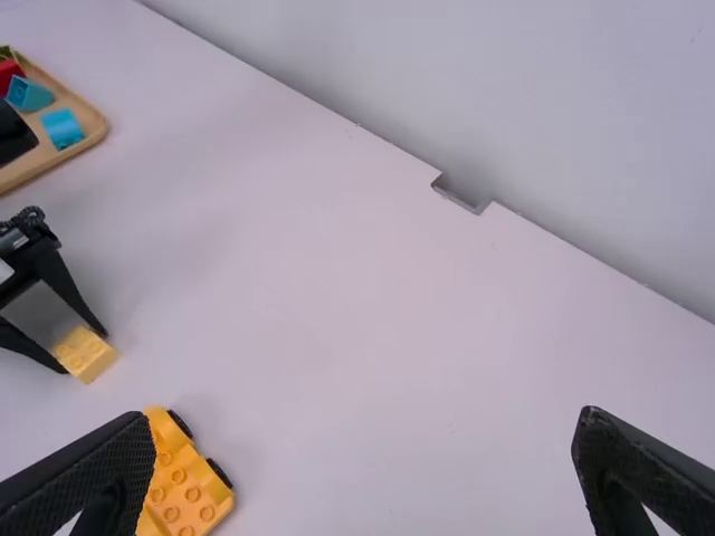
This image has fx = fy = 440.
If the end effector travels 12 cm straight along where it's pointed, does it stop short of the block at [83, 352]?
yes
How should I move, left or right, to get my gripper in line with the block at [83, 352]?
left
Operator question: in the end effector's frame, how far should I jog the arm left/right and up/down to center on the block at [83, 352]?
22.0 cm left, then 13.3 cm down
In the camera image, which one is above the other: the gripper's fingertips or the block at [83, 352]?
the block at [83, 352]
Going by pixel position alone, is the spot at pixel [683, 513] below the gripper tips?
yes
